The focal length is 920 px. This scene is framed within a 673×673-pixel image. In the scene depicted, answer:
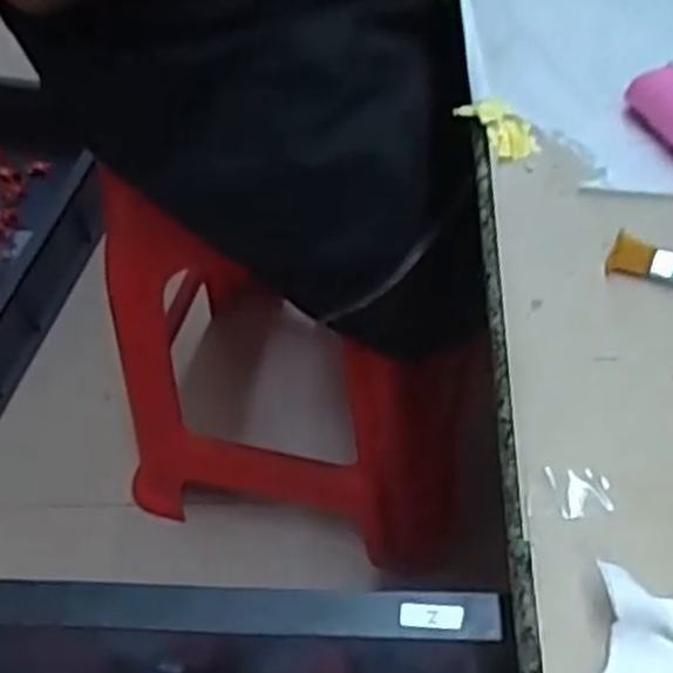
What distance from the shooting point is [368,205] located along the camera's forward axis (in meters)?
0.607

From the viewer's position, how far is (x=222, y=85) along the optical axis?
2.048 ft

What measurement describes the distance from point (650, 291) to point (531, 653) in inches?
5.53

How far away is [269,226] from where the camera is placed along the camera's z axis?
0.626 metres

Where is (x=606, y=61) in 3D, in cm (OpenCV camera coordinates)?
(11.5, -11.6, 40.6)

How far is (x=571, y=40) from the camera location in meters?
0.420

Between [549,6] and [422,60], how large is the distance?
18.5 cm

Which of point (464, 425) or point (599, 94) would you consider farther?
point (464, 425)

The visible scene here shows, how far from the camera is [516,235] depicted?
1.158 ft

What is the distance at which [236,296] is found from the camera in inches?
51.01

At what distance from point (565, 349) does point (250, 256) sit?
39.0 cm

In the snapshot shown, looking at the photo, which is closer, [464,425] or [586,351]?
[586,351]

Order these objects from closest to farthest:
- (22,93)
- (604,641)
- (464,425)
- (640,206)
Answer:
1. (604,641)
2. (640,206)
3. (464,425)
4. (22,93)

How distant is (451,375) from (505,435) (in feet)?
3.046

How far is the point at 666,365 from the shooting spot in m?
0.303

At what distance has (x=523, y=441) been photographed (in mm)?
290

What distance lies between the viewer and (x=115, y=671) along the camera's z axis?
320 millimetres

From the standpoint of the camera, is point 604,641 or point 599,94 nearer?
point 604,641

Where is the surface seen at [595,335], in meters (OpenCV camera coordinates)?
(0.088, 0.000, 0.314)

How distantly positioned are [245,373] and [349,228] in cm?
75.0

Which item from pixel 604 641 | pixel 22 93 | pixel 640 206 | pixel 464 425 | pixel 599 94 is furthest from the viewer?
pixel 22 93

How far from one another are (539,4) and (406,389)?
85.9cm

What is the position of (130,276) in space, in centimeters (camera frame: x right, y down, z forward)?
(-18.9, -5.4, 86.3)
